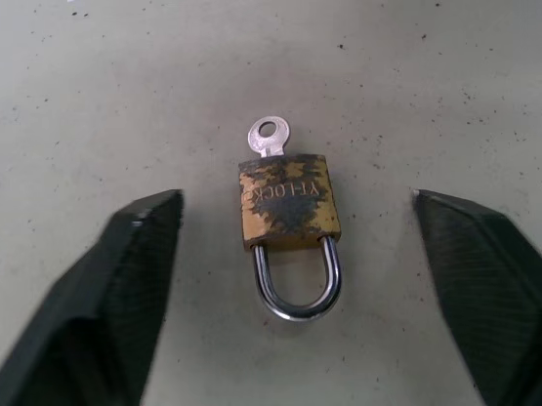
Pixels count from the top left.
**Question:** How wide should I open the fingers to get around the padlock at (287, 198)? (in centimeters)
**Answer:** 2.2

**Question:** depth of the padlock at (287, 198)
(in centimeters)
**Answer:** 9.3

